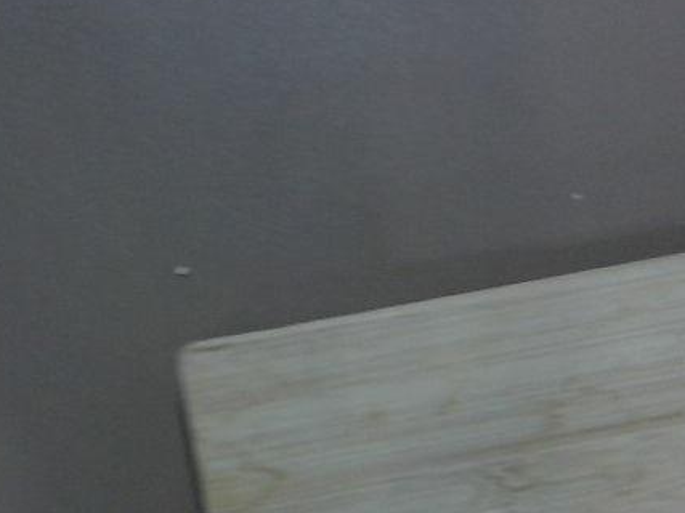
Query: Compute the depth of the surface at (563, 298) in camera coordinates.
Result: Somewhere near 8.1 in.
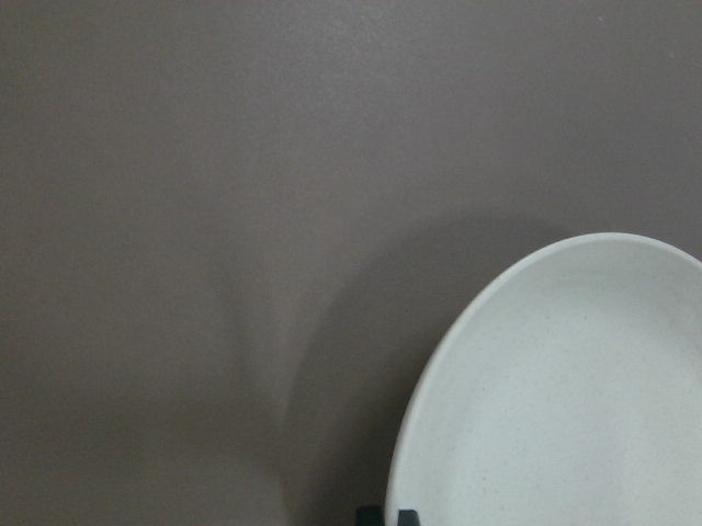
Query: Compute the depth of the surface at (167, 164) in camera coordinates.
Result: Somewhere near 6.7 in.
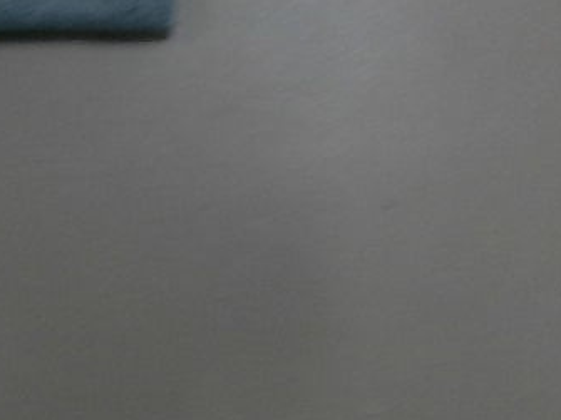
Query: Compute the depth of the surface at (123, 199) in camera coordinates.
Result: Somewhere near 13.9 in.
